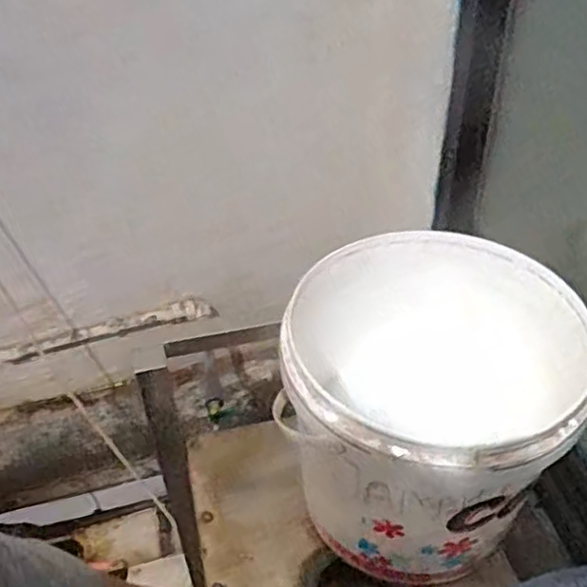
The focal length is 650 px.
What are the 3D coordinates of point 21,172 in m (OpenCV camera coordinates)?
(-0.435, -0.193, 1.031)

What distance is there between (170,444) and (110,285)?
0.442 m

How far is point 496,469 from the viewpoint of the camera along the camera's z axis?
57.4cm

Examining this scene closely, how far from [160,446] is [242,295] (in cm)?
40.6

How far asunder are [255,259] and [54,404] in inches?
20.03

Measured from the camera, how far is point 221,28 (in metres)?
1.027

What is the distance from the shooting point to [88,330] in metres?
1.228

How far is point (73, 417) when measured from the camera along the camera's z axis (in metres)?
1.330

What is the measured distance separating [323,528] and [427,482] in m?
0.219

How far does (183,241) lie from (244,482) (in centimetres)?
49.5

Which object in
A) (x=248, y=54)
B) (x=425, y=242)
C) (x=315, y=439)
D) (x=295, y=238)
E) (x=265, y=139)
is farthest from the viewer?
(x=295, y=238)

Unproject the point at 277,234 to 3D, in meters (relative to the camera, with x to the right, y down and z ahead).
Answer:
(-0.031, -0.112, 1.253)

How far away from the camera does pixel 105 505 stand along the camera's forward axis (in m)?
1.532

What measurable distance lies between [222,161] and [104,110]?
0.727ft

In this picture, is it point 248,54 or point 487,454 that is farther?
point 248,54

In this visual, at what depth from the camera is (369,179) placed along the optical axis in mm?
1215

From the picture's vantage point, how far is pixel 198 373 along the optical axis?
1.359 meters

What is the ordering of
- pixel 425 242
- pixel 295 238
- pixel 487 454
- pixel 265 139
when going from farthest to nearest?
pixel 295 238 > pixel 265 139 > pixel 425 242 > pixel 487 454

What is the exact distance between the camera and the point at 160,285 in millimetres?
1223

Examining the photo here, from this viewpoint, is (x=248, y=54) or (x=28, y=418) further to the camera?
(x=28, y=418)

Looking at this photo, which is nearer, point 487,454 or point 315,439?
point 487,454

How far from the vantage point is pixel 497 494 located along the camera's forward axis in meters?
0.635

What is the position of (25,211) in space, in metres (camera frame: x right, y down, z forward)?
(-0.450, -0.137, 1.079)
